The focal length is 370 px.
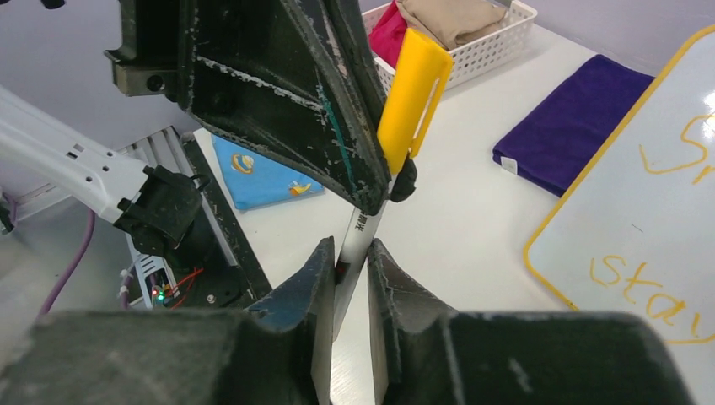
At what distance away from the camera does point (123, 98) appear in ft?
2.05

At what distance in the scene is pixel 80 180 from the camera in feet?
1.18

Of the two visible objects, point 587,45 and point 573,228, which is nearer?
point 573,228

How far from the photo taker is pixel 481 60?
639 mm

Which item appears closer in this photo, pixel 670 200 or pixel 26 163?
pixel 670 200

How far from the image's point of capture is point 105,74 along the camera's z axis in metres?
0.59

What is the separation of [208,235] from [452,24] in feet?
1.65

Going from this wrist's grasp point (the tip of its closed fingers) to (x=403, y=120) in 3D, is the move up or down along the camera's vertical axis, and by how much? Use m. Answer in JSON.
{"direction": "up", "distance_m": 0.041}

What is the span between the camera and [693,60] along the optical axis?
0.30m

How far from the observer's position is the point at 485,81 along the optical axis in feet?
2.16

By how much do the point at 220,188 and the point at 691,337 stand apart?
0.59 metres

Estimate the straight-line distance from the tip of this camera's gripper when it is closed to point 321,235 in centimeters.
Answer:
36.4

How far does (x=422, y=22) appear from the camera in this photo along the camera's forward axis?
61.9cm

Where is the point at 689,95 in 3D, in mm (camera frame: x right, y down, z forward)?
(284, -92, 308)

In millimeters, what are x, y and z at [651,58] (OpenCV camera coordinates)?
(496, -244, 606)

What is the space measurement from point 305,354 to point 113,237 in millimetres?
615

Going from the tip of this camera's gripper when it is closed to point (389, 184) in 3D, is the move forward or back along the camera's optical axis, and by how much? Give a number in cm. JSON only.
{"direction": "back", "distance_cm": 3.2}

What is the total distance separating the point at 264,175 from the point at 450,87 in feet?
1.20

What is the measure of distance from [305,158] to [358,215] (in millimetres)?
27

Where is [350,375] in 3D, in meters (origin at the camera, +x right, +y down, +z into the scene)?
(-0.006, 0.189, 0.398)

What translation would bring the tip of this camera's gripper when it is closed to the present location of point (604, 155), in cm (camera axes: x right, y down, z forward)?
(24.8, -6.4, 20.8)

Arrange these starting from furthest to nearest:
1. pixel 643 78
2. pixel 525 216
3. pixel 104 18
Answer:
pixel 643 78 > pixel 104 18 > pixel 525 216

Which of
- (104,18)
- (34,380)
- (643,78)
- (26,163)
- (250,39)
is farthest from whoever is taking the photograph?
(643,78)

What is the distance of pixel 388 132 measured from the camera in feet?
0.36

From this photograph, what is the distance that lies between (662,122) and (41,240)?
823 millimetres

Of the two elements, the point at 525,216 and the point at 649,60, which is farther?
the point at 649,60

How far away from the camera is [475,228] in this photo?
0.48 meters
